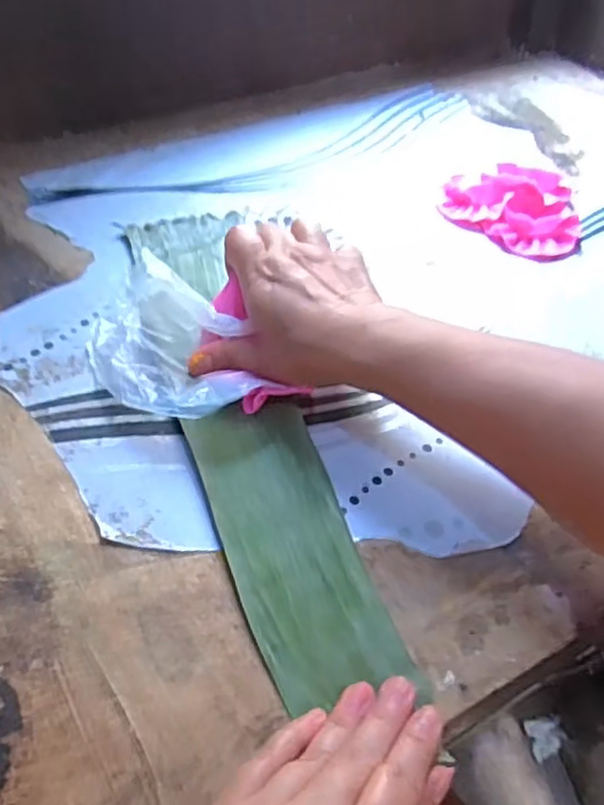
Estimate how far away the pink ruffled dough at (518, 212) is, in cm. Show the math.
Endpoints: (441, 194), (581, 229)
Actual size: about 11.1 cm
Size in the image = sqrt((581 - 441)^2 + (229 - 194)^2) = 144 px
Focal length: about 710 px
Depth = focal length * actual size / size in the image = 710 * 11.1 / 144 = 54.7 cm
